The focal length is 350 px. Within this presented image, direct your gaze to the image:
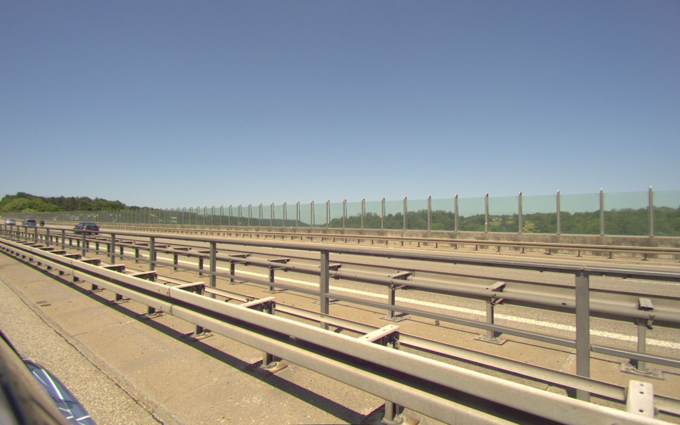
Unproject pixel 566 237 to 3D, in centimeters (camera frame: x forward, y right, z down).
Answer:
(1980, 1298, 144)

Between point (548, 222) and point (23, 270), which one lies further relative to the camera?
point (548, 222)

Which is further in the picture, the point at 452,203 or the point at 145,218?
the point at 145,218

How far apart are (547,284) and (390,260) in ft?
23.7

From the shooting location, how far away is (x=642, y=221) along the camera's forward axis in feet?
58.4

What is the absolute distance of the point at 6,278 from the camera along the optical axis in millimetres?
8779

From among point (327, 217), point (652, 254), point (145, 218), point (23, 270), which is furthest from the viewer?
point (145, 218)

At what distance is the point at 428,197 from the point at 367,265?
43.6 ft

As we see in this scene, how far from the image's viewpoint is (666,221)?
17.3 metres

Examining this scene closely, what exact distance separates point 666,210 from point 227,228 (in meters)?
38.7

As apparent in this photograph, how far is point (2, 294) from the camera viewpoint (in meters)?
7.19

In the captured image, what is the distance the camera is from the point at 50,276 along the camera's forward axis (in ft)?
29.4

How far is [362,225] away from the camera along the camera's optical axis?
96.1 ft

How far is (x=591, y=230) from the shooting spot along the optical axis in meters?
19.1

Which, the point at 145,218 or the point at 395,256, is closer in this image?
the point at 395,256

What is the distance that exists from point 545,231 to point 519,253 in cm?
192

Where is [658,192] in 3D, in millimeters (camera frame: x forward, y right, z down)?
(17387, 15920, -890)

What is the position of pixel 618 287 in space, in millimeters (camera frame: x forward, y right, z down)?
(9122, 7329, 1896)

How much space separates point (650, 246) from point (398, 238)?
1434 cm

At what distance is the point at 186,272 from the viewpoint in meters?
9.66

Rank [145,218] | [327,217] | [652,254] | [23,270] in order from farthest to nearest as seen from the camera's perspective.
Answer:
[145,218] > [327,217] > [652,254] > [23,270]

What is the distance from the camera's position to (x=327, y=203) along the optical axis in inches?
1261

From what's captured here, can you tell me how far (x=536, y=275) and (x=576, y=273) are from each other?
209 centimetres
